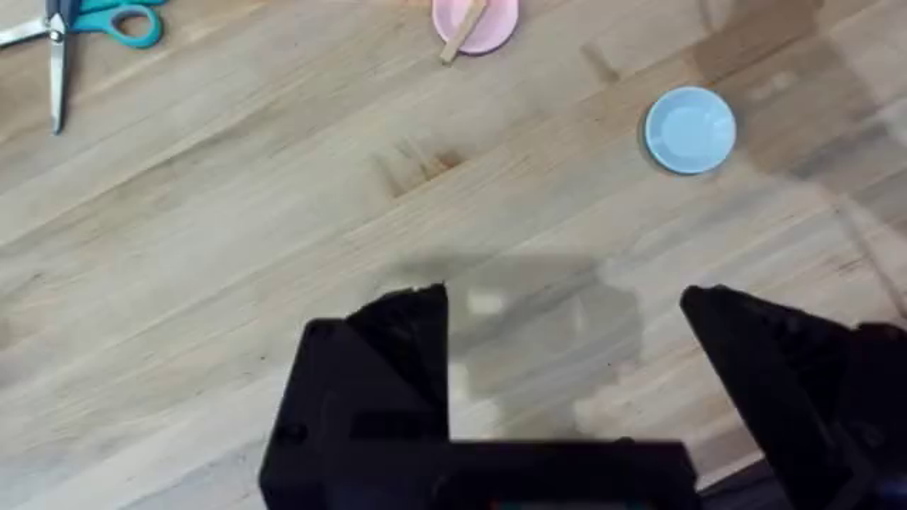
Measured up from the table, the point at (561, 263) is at 0.0 cm.
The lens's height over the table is 47.6 cm.
